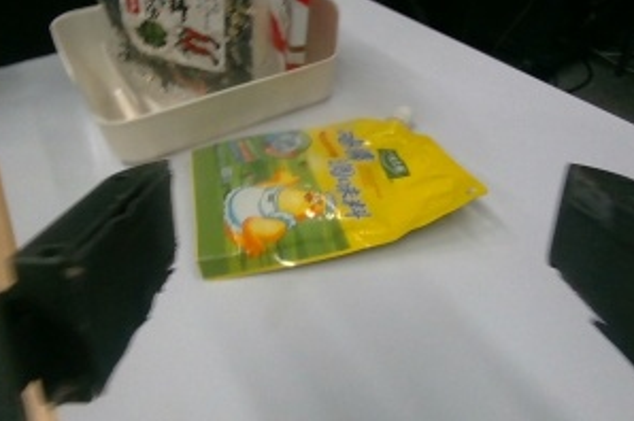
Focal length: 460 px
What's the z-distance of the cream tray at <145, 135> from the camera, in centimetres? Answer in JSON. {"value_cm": 36.7}
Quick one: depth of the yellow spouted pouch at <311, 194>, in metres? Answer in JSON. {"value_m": 0.331}
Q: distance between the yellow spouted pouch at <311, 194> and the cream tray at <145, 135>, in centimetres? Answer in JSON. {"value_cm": 14.4}
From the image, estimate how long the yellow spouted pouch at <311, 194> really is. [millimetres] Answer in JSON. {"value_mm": 198}
